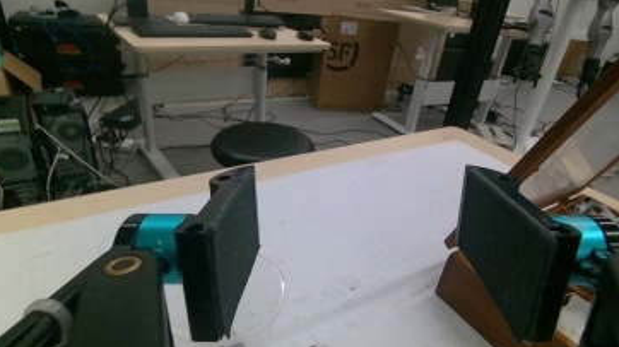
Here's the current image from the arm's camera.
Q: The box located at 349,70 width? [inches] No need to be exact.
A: My estimate is 21 in.
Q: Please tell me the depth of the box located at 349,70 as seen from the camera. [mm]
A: Approximately 2587 mm.
